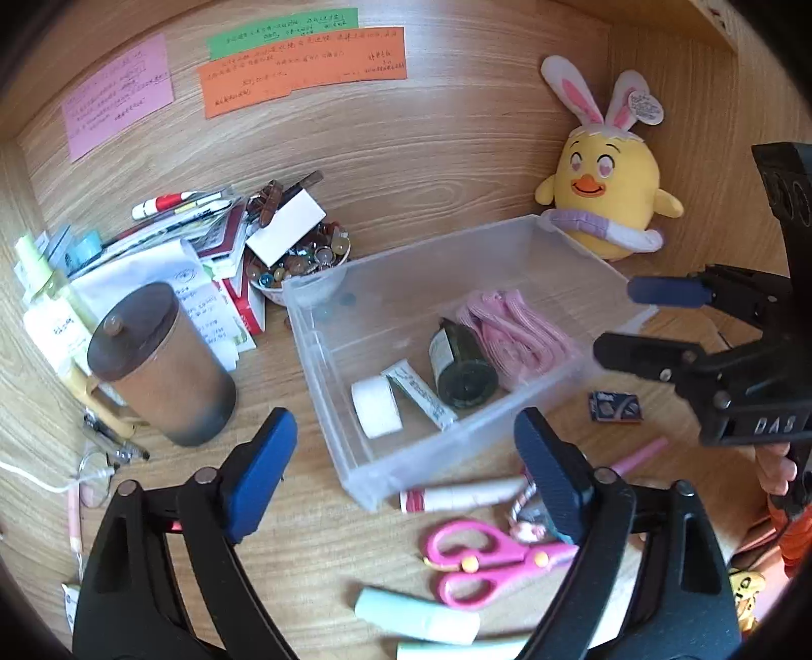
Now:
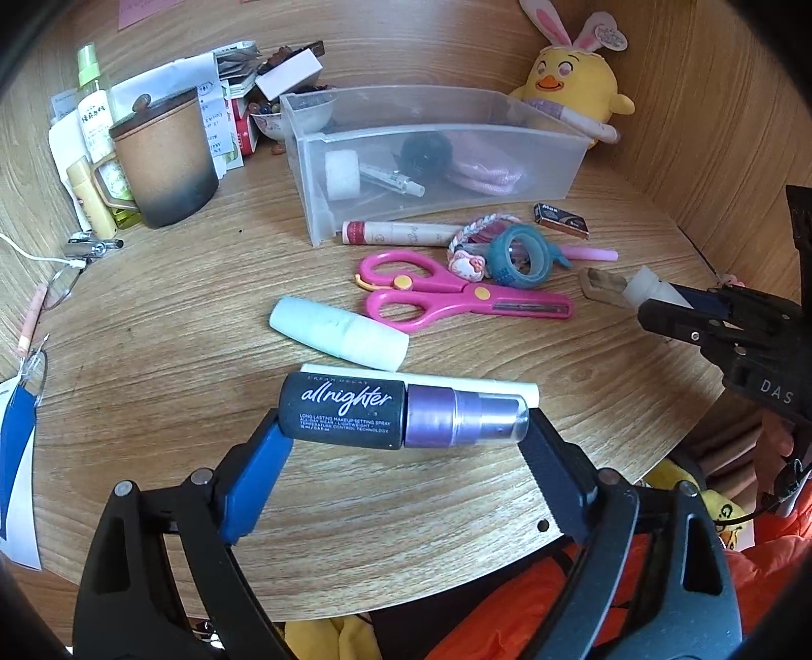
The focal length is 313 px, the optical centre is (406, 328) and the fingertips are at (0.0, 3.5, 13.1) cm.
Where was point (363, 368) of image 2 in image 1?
[443, 645]
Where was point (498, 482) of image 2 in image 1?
out of view
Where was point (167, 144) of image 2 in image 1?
[168, 385]
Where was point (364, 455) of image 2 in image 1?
out of view
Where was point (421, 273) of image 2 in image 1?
[485, 547]
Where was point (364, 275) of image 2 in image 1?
[432, 558]
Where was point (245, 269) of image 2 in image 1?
[306, 539]
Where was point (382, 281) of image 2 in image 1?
[450, 563]
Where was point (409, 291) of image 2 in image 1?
[476, 573]
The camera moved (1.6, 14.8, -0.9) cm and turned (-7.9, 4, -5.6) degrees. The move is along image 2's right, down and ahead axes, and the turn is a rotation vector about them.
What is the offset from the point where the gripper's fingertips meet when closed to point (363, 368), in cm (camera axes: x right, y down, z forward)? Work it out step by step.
Match in image 1: (443, 645)
Lens distortion: too large to triangulate
Estimated depth ≈ 14.0 cm
Right of the camera = (x - centre x) × depth / focal length = (363 - 406) × 14.0 / 313 = -1.9 cm
Down from the camera = (y - centre y) × depth / focal length = (368 - 328) × 14.0 / 313 = 1.8 cm
From the fingertips = (right, down, depth) - fingertips = (-1.9, 1.8, 14.0) - (0.0, 3.5, 13.1) = (-1.9, -1.7, 0.9) cm
If I closed now, would that point be between the fingertips? maybe
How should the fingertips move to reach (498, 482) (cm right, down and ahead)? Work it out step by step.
Match in image 1: out of view, so can't triangulate
Estimated depth ≈ 11.9 cm
Right of the camera ≈ 4.0 cm
Down from the camera ≈ 6.6 cm
From the fingertips = (right, down, depth) - fingertips = (4.0, 6.6, 11.9) - (0.0, 3.5, 13.1) = (4.0, 3.1, -1.2) cm
If I closed now, would that point be between the fingertips? no
